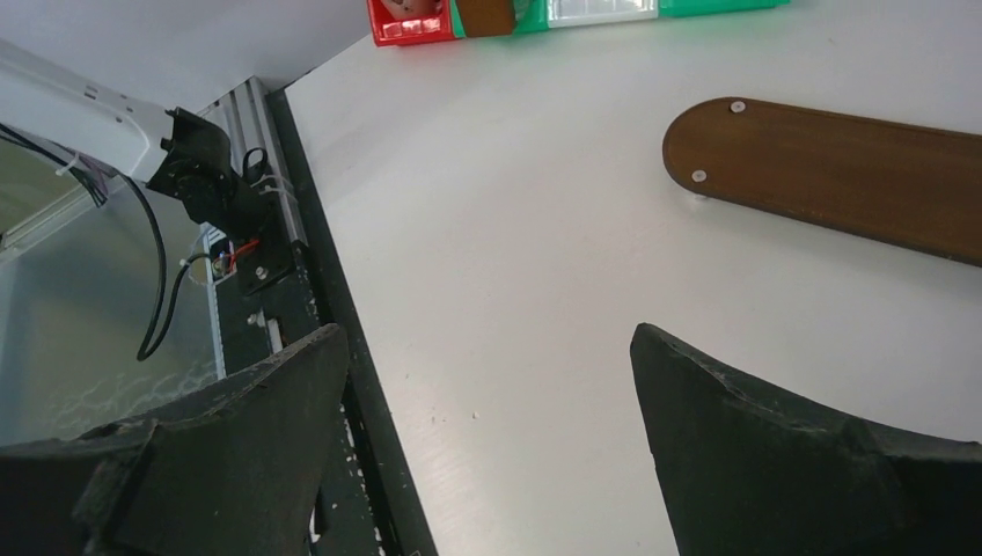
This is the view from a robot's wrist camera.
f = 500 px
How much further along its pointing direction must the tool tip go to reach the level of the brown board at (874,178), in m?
0.205 m

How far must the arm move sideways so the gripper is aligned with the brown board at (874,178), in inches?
right 11.1 in

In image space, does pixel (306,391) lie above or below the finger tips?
below

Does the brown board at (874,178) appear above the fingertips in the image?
yes

